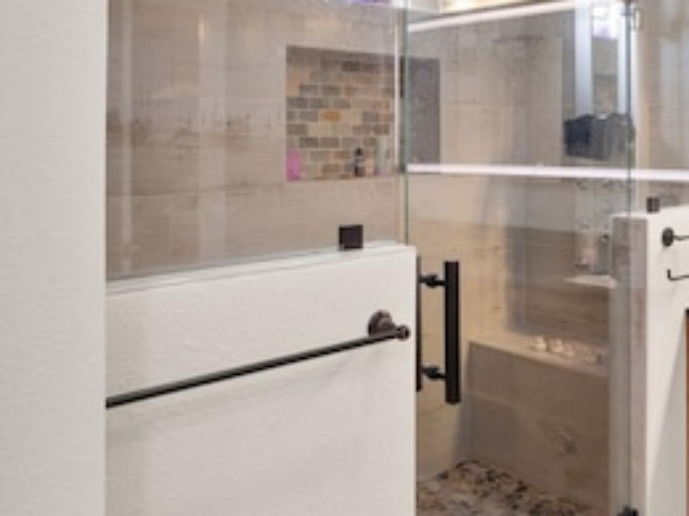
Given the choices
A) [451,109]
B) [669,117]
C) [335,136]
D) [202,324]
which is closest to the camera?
[202,324]

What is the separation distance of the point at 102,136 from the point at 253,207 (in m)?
0.54

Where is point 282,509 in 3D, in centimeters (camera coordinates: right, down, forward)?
(-10, 43, 146)

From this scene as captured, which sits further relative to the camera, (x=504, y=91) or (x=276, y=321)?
(x=504, y=91)

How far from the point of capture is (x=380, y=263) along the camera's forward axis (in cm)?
155

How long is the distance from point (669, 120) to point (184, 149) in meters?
1.70

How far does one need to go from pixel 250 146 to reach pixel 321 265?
265mm

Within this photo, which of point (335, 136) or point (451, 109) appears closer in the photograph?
point (335, 136)

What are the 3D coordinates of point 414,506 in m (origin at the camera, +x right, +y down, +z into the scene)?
(0.16, 0.52, 1.72)

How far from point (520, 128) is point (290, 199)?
937 mm

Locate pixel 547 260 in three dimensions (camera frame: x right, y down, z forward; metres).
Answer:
(0.63, 0.00, 2.33)

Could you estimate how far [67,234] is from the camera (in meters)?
0.94

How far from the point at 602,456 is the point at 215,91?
1661 mm

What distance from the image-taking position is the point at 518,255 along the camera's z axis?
2271 millimetres

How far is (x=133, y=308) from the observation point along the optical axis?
4.05ft

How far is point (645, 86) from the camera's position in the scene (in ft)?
7.58

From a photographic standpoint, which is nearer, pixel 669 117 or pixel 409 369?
pixel 409 369

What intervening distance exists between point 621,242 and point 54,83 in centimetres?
181

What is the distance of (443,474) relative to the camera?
6.47ft

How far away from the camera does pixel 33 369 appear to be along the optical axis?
931 millimetres

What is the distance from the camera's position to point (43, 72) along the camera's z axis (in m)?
0.90

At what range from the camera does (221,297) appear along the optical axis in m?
1.33

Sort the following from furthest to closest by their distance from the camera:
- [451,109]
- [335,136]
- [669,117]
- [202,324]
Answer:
[669,117] → [451,109] → [335,136] → [202,324]
